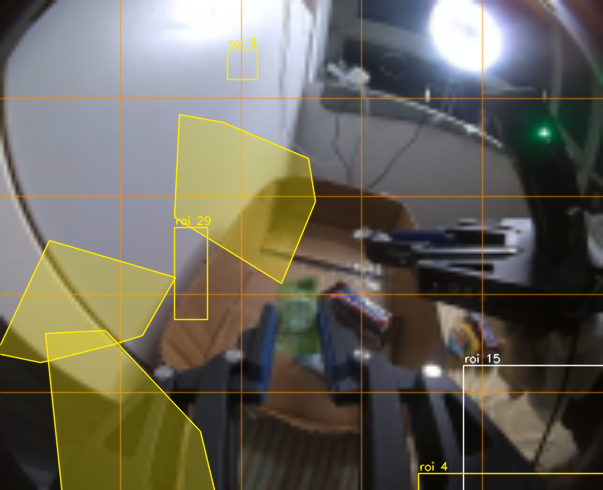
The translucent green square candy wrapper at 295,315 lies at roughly 12.2 cm from the camera.
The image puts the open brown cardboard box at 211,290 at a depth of 16.6 cm.
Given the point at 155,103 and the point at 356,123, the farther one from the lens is the point at 356,123.
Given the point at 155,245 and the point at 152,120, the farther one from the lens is the point at 155,245.
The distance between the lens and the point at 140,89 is 9.0 cm.
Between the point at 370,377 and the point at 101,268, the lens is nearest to the point at 370,377.
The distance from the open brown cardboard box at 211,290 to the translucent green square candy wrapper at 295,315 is 7.8 cm.
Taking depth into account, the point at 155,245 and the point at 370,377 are 16.6 cm apart.
